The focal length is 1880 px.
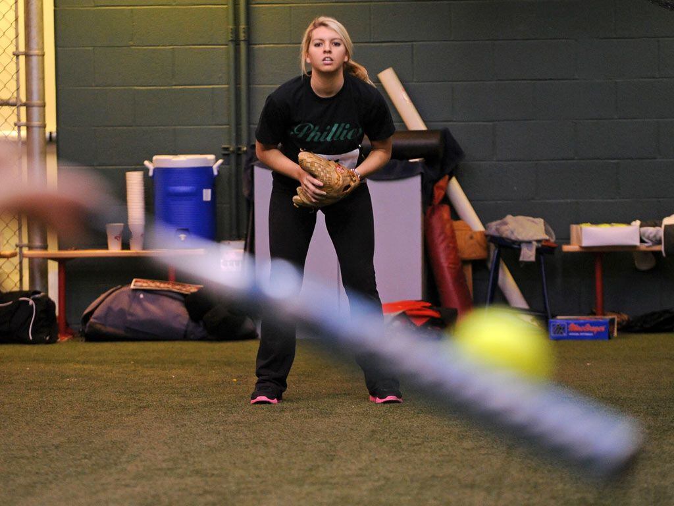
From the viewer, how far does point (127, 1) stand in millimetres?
12258

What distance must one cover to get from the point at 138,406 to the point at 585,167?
6068mm

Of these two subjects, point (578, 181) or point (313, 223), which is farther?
point (578, 181)

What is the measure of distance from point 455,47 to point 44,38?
105 inches

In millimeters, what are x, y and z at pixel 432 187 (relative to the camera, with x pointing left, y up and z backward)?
(-592, 408, -11695)

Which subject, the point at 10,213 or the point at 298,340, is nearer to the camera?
the point at 10,213

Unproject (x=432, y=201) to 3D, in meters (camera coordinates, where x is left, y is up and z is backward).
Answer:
(-0.59, 0.32, -11.70)

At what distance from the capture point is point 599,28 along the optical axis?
12133 mm

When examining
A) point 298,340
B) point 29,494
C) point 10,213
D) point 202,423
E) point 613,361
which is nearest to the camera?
point 10,213

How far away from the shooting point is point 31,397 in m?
7.16

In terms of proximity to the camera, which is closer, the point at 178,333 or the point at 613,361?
the point at 613,361

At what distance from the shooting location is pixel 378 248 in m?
11.0

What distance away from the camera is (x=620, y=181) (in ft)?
40.1

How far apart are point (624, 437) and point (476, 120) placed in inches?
273

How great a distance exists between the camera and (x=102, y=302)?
38.0 feet

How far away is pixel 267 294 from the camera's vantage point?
22.0ft

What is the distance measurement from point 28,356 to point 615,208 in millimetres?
4276

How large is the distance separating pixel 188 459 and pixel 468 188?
24.5 ft

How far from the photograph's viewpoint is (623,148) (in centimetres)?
1220

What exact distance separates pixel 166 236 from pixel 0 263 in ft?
4.65

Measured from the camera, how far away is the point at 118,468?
480cm

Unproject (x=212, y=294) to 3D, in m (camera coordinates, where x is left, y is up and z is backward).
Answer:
(0.75, -0.25, -11.23)

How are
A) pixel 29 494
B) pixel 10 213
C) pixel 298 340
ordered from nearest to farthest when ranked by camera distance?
1. pixel 10 213
2. pixel 29 494
3. pixel 298 340
